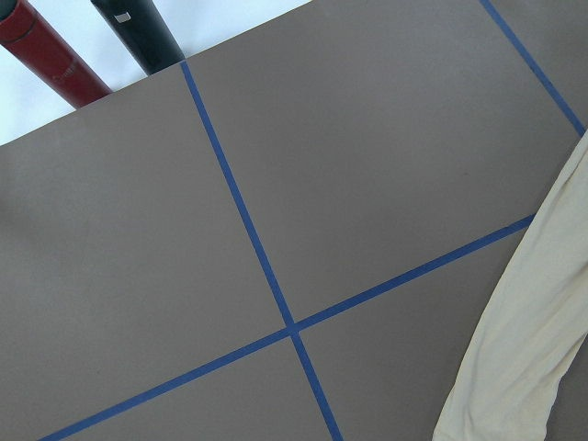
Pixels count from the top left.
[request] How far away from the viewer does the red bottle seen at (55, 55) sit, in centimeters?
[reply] 58.5
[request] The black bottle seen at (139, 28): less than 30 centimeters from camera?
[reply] No
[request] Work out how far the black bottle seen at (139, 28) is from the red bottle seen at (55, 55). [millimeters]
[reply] 119
